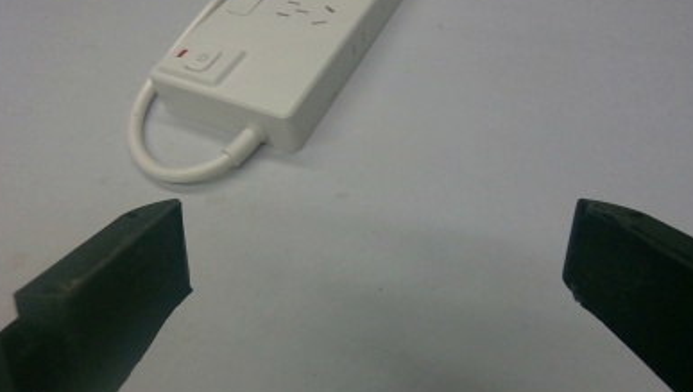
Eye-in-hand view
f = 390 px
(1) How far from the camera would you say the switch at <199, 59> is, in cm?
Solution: It's about 19.5 cm away.
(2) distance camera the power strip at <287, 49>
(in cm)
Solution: Depth: 20.0 cm.
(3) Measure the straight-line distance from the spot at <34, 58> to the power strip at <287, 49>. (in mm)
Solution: 184 mm
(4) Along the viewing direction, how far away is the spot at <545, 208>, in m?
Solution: 0.168 m or so.
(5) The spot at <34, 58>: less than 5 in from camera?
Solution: no
